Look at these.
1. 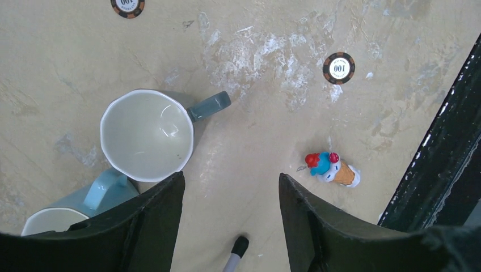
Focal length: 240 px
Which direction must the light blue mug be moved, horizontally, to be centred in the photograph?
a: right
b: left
a
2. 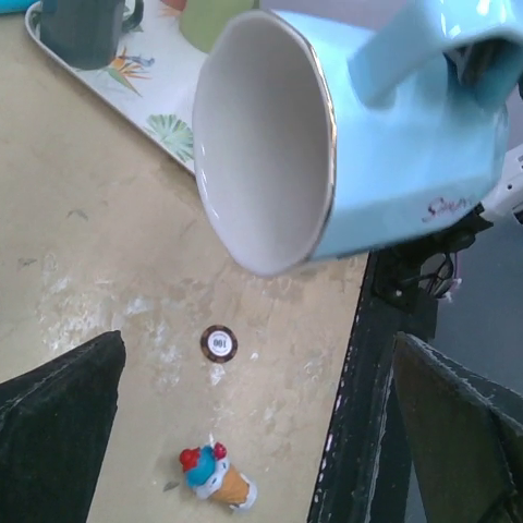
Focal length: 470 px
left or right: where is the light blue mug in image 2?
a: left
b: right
b
